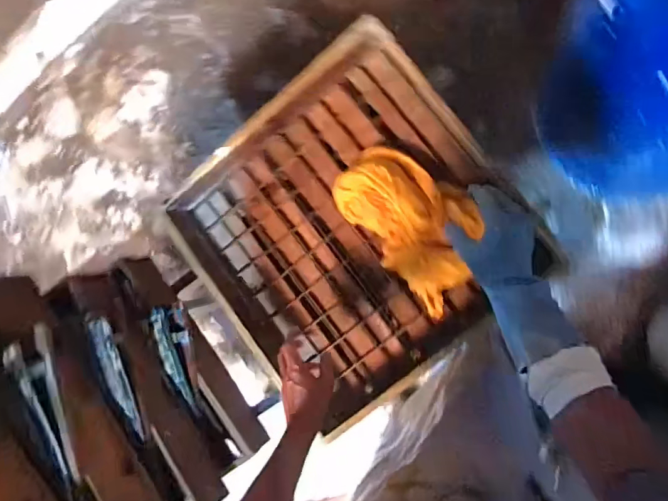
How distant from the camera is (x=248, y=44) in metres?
1.60

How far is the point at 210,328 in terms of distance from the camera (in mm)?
1703

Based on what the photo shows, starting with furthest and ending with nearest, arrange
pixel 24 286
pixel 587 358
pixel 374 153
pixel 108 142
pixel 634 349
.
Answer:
pixel 108 142
pixel 634 349
pixel 24 286
pixel 374 153
pixel 587 358

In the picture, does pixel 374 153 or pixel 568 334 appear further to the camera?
pixel 374 153

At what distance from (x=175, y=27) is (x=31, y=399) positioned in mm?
1506

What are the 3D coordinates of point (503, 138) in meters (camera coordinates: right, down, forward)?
(0.564, -0.370, 1.439)

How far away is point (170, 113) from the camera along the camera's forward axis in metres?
1.72

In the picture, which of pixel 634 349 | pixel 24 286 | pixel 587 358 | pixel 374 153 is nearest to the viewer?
pixel 587 358

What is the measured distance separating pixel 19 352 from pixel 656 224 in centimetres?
155.6

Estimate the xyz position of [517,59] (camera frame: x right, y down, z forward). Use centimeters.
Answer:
(63.5, -65.6, 148.9)

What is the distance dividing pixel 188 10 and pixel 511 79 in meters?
1.25

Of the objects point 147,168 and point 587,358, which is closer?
point 587,358

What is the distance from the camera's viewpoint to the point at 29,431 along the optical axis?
742mm

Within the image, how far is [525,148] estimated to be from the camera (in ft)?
4.49

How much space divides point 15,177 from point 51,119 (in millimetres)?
274

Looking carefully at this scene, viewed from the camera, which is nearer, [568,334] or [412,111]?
[568,334]

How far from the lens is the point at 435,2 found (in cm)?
159.0

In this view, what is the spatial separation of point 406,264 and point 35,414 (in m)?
0.63

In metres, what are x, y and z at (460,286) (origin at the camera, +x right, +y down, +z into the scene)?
(0.235, 0.066, 0.820)

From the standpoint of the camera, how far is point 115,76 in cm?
187.0

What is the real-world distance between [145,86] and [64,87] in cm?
34.5

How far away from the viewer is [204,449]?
3.403 feet

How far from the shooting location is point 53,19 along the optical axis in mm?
1983
